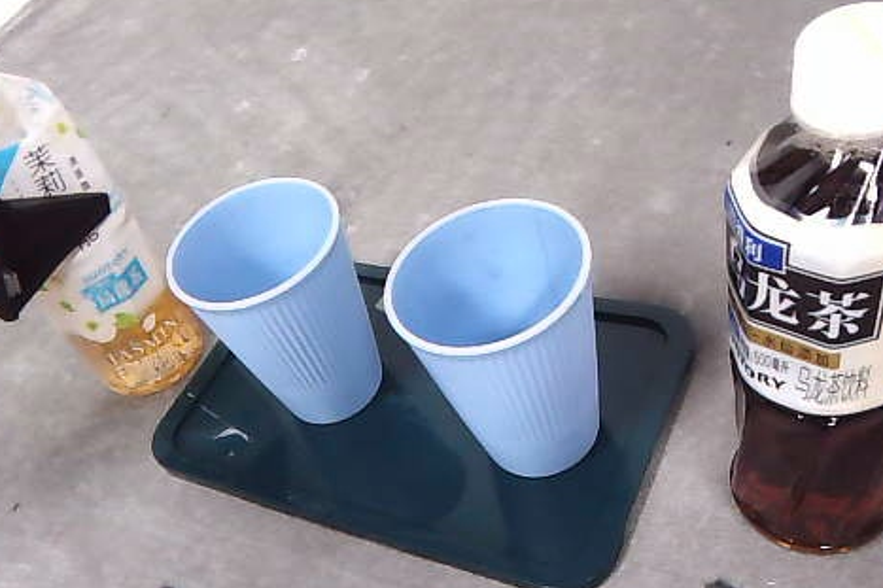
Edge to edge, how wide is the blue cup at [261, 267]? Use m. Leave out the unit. 0.071
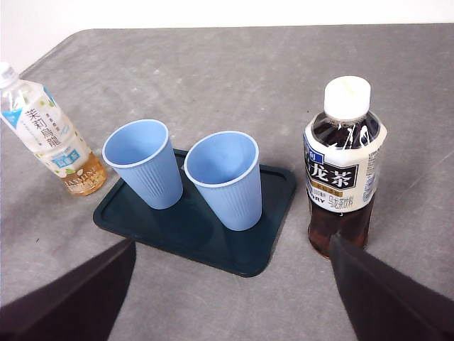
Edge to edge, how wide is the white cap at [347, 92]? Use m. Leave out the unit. 0.030
